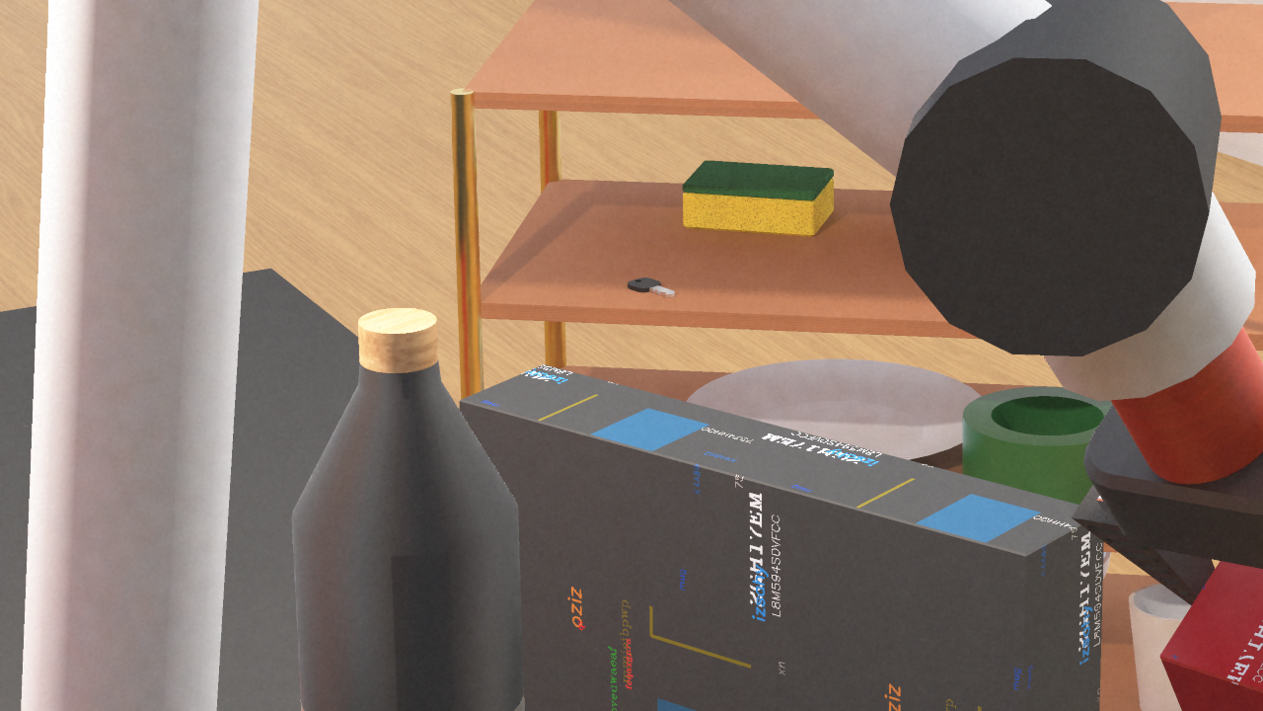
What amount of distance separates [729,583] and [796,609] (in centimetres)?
3.6

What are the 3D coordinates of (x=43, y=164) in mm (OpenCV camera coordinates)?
(-199, -65, 1299)

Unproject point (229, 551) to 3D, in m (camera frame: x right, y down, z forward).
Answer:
(-0.216, 0.105, 2.062)

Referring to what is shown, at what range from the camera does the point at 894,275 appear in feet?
8.437

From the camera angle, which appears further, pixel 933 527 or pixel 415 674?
pixel 933 527

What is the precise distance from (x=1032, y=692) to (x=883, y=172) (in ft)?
10.695

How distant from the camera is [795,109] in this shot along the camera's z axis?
8.038 ft

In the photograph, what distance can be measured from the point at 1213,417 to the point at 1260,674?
0.109 metres

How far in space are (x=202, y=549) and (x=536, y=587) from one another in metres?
0.400

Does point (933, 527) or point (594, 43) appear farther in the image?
point (594, 43)

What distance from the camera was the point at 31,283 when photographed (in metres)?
4.447

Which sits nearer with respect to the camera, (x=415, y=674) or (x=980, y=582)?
(x=415, y=674)

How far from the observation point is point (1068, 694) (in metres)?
1.590

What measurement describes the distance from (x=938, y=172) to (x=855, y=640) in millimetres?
523

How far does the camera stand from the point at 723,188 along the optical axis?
265.7 centimetres

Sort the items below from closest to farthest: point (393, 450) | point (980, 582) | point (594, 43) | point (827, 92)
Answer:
point (827, 92) < point (393, 450) < point (980, 582) < point (594, 43)

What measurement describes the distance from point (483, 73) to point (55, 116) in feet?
4.096

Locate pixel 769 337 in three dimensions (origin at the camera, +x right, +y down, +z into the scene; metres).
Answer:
(0.152, -0.020, 4.226)

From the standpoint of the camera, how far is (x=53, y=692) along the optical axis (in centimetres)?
135.1

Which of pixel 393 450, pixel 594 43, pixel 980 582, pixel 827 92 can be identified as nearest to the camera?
pixel 827 92

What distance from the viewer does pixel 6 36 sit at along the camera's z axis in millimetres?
5509

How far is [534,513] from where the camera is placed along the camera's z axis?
1.711 meters

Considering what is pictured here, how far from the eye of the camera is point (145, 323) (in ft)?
4.249
